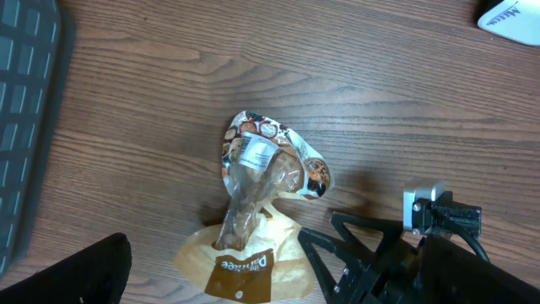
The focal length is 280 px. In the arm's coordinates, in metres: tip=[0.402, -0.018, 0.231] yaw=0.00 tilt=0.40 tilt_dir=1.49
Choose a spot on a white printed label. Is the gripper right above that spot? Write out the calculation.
White printed label: at (257, 150)
Spot straight below the gripper: (264, 174)
Gap right in the image ≈ -0.007 m
Gap up in the image ≈ 0.025 m
Image right, in the arm's axes = (cos(yaw), sin(yaw)) = (cos(0.00), sin(0.00)) = (1.000, 0.000)
Image up, in the arm's axes = (-sin(yaw), cos(yaw)) = (0.000, 1.000)
Move = gap right × image right + gap up × image up = -0.007 × (1.000, 0.000) + 0.025 × (0.000, 1.000) = (-0.007, 0.025) m
Goal = tip + move = (0.402, -0.018) + (-0.007, 0.025) = (0.395, 0.007) m
Length of the move = √((-0.007)² + 0.025²) = 0.026 m
Lined up (within 0.02 m)? 0.026 ≥ 0.02, so no
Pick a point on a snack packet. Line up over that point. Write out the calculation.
Snack packet: at (240, 258)
Spot straight below the gripper: (264, 174)
Gap right in the image ≈ -0.024 m
Gap up in the image ≈ -0.089 m
Image right, in the arm's axes = (cos(yaw), sin(yaw)) = (cos(0.00), sin(0.00)) = (1.000, 0.000)
Image up, in the arm's axes = (-sin(yaw), cos(yaw)) = (0.000, 1.000)
Move = gap right × image right + gap up × image up = -0.024 × (1.000, 0.000) + (-0.089) × (0.000, 1.000) = (-0.024, -0.089) m
Goal = tip + move = (0.402, -0.018) + (-0.024, -0.089) = (0.378, -0.107) m
Length of the move = √((-0.024)² + (-0.089)²) = 0.092 m
Already lined up (within 0.02 m)? 0.092 ≥ 0.02, so no
